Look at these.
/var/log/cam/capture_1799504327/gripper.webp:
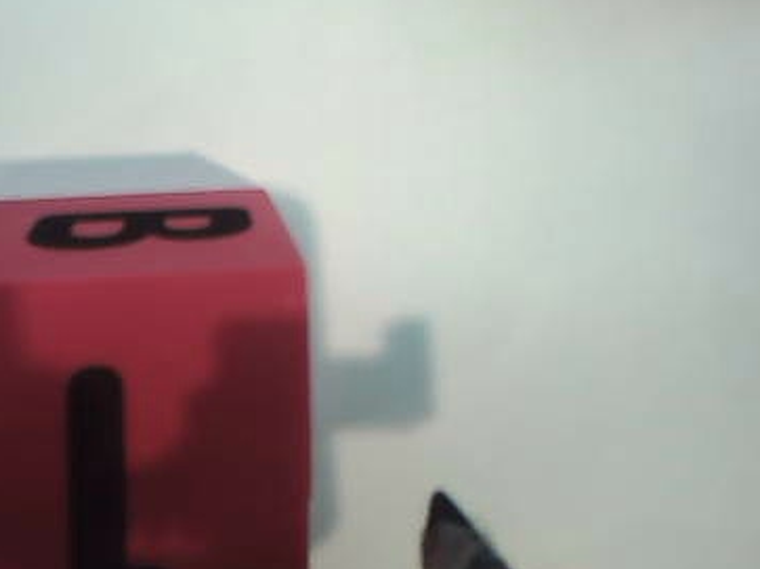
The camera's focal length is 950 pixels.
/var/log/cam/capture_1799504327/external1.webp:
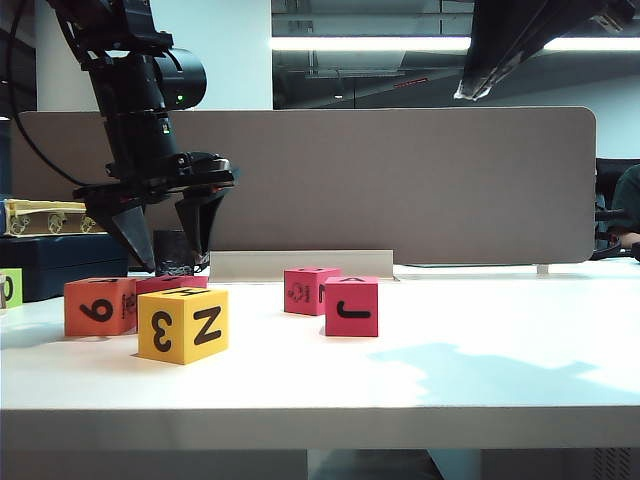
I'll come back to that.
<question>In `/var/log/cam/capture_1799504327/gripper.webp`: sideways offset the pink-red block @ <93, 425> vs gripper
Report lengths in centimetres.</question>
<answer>Left 0.8 centimetres</answer>
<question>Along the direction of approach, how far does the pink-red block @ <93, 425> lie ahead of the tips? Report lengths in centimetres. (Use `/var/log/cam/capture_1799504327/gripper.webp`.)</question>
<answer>1.6 centimetres</answer>
